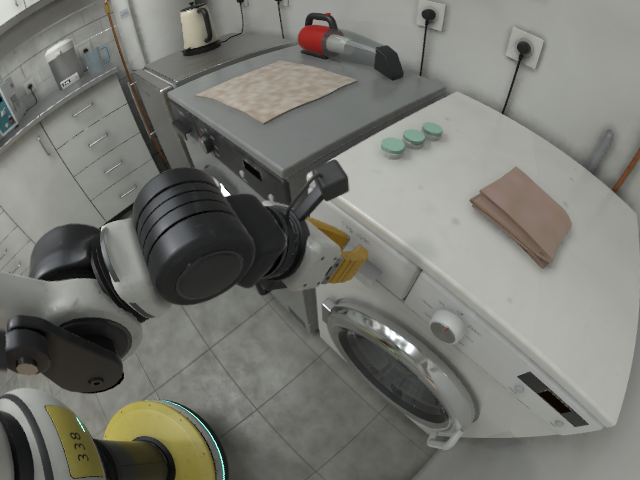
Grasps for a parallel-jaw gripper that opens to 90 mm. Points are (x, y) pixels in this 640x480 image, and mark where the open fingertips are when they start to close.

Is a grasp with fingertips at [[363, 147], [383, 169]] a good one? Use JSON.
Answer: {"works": false, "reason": "misses"}

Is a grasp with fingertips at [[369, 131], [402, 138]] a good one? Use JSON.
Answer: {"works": false, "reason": "misses"}

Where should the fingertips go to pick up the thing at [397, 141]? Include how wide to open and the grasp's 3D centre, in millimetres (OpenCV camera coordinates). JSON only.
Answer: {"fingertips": [[374, 148], [409, 155]], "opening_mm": 60, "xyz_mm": [120, -147, 443]}

